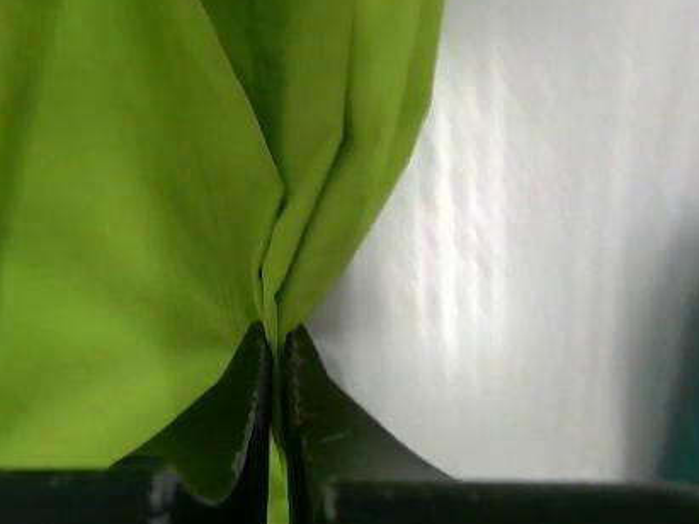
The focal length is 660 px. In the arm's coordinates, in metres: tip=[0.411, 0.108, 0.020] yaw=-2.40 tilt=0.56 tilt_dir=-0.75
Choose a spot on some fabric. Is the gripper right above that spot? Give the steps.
Fabric: at (55, 138)
Where the gripper would land: (287, 354)
Gap right in the picture ≈ -0.052 m
Gap up in the picture ≈ 0.047 m
Picture right, in the arm's axes = (cos(yaw), sin(yaw)) = (cos(-2.40), sin(-2.40)) = (-0.737, -0.675)
Picture up, in the arm's axes = (-sin(yaw), cos(yaw)) = (0.675, -0.737)
Move = gap right × picture right + gap up × picture up = -0.052 × (-0.737, -0.675) + 0.047 × (0.675, -0.737) = (0.070, 0.000) m
New position = tip + move = (0.411, 0.108) + (0.070, 0.000) = (0.481, 0.108) m
Length of the move = √(0.070² + 0.000²) = 0.070 m
Lined up (within 0.02 m)? 0.070 ≥ 0.02, so no
